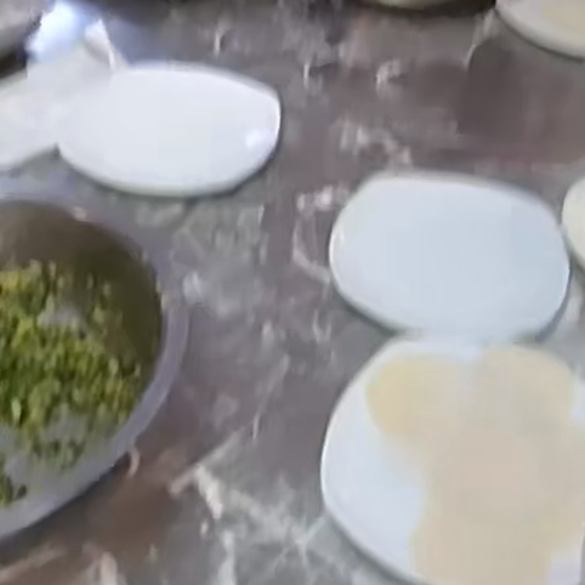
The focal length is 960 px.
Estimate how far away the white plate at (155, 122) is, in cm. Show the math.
Edges: (62, 122), (276, 149)
Real span ~ 19.7 cm
Span in pixels = sqrt((276 - 62)**2 + (149 - 122)**2) = 216 px
Distance from the camera = focal length * real span / span in pixels = 960 * 19.7 / 216 = 87.6 cm
